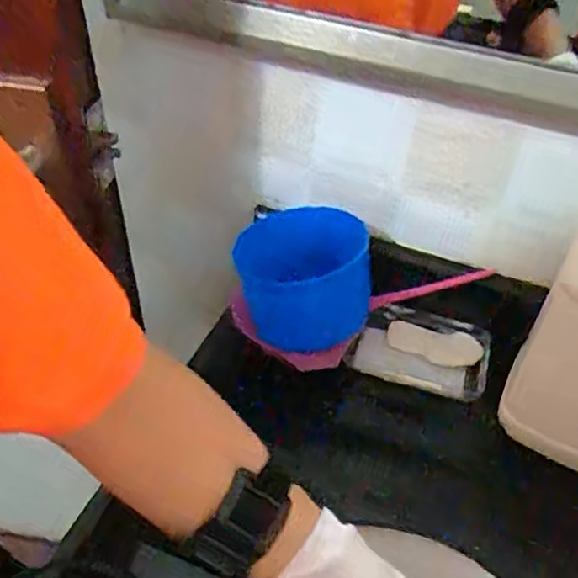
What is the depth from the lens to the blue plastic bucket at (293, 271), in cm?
51.6
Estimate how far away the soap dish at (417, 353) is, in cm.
53.2
